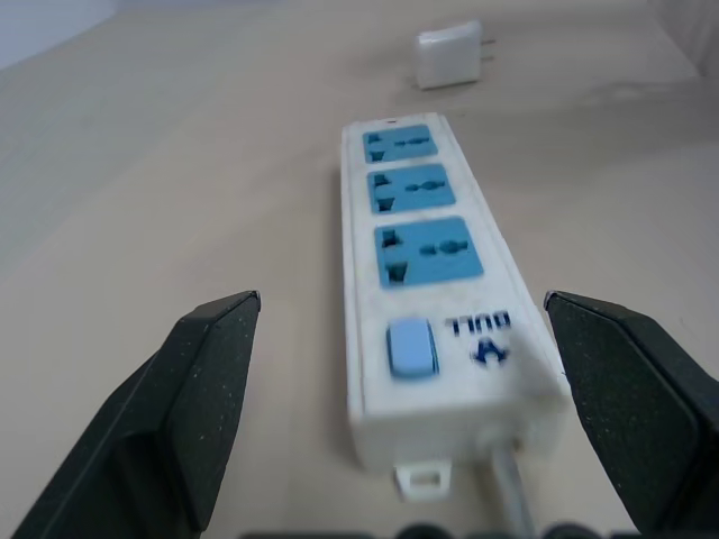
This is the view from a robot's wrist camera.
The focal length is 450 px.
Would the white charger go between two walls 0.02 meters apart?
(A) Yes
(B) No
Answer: B
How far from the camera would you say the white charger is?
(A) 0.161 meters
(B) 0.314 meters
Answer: B
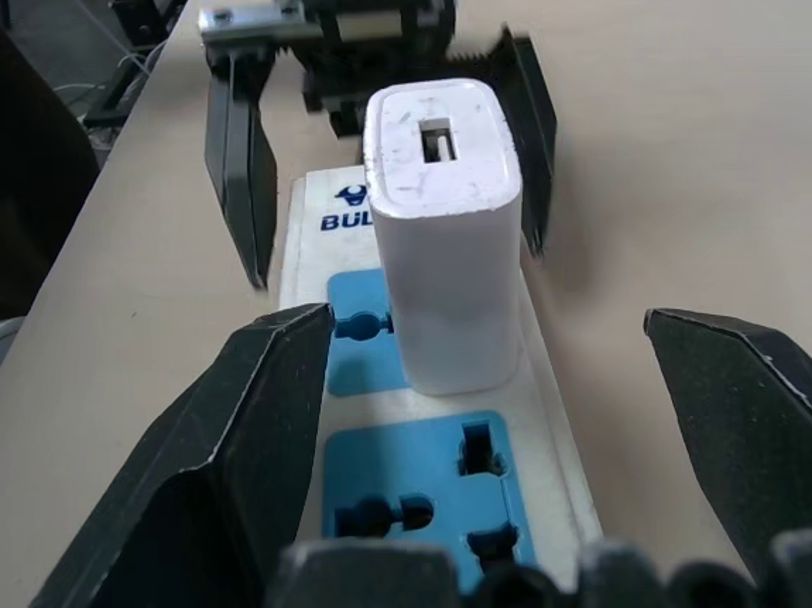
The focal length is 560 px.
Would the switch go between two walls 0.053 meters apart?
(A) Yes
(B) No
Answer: A
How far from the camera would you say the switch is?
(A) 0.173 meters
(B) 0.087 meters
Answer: B
